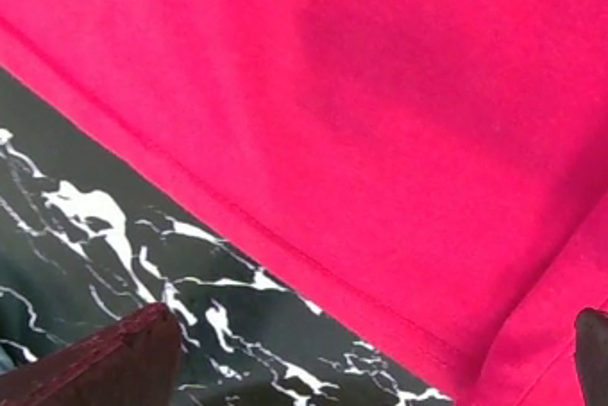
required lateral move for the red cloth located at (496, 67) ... Right
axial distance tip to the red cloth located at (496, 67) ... 5.6 cm
